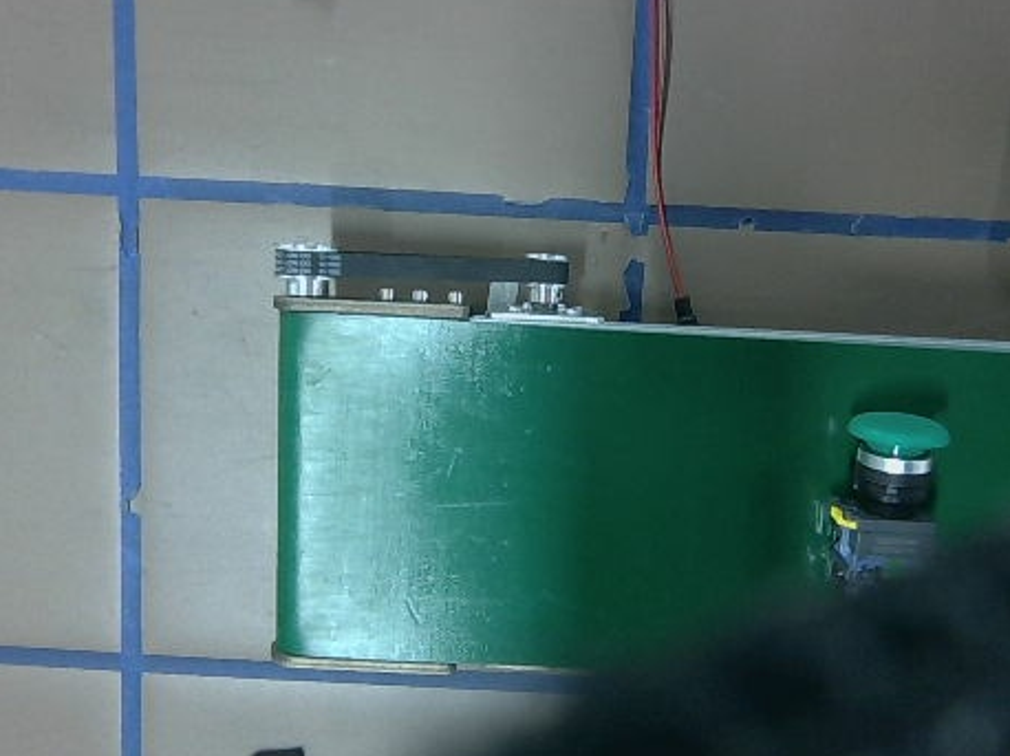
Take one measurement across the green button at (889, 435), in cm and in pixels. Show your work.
Physical size ≈ 3.8 cm
Opposite edges: (852, 435), (949, 435)
Apparent size = 949 - 852 = 97 px
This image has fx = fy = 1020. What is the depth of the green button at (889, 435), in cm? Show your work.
Depth = focal length * physical size / apparent size = 1020 * 3.8 / 97 = 40.0 cm
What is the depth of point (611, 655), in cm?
43.9
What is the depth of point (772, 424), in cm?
42.4
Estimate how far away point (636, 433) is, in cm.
42.5
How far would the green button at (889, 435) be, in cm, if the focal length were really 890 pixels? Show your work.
Depth = focal length * physical size / apparent size = 890 * 3.8 / 97 = 34.9 cm
